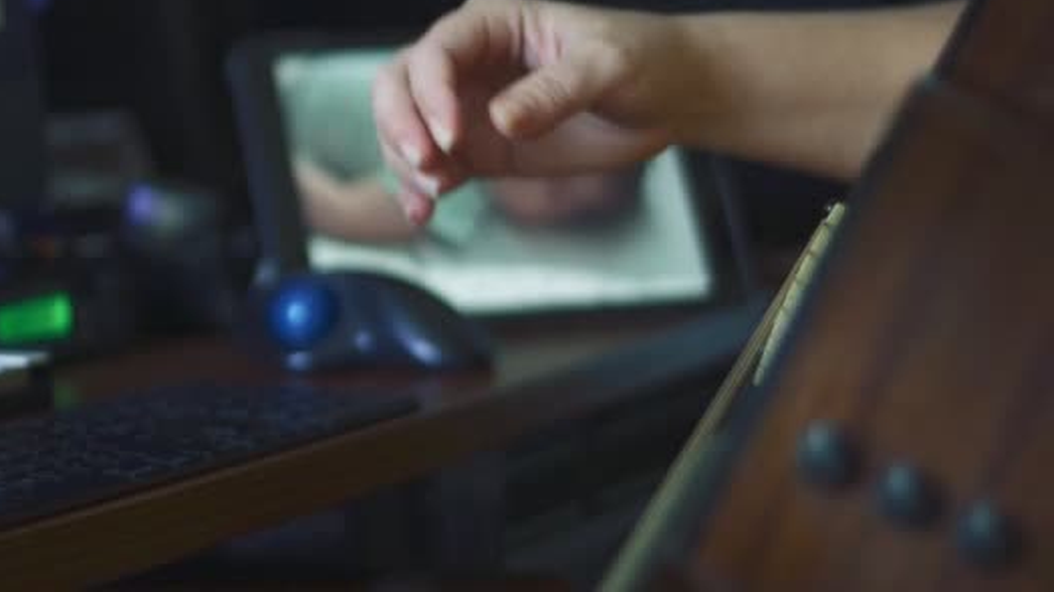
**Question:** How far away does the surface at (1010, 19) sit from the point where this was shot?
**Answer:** 70 cm

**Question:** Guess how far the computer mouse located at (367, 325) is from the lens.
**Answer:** 135 cm

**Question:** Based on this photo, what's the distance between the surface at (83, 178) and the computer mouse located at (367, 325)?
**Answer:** 46 cm

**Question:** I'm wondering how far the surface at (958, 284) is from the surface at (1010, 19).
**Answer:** 7 cm

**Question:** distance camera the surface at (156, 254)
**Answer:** 156 cm

